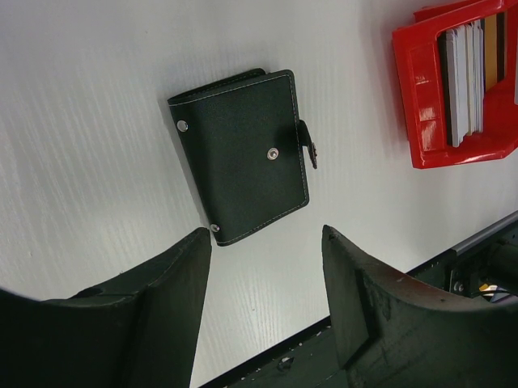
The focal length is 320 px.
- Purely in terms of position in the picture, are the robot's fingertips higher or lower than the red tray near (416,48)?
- In the picture, the robot's fingertips appear lower than the red tray near (416,48).
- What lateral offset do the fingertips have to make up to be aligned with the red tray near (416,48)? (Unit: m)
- That's 0.110 m right.
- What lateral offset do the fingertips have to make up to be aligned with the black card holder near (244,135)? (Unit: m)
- That's 0.014 m left.
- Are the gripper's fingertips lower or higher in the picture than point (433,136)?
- In the picture, the gripper's fingertips appear lower than point (433,136).
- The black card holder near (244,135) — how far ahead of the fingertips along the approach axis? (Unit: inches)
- 3.1 in ahead.
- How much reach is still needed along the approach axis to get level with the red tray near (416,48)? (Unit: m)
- 0.150 m forward.
